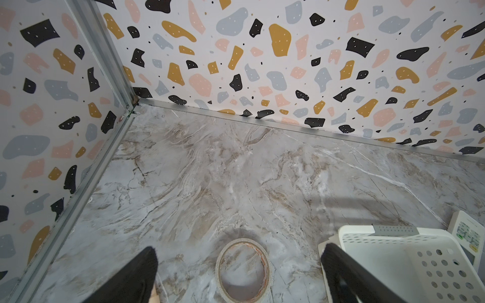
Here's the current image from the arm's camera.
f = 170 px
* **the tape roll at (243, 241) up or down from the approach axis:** down
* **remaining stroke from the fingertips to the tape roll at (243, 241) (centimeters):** 14.1
